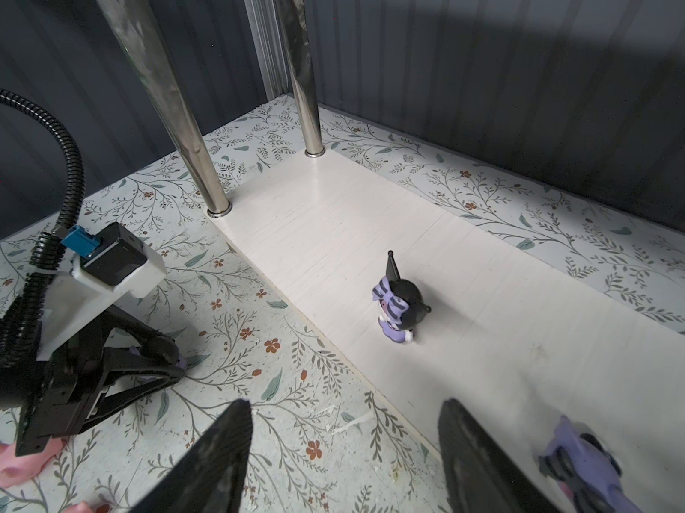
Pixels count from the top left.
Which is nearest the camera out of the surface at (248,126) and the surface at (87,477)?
The surface at (87,477)

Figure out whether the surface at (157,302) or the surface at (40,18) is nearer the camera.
The surface at (157,302)

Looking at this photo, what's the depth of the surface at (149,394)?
27.0 centimeters

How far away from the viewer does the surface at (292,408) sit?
27.9 centimeters

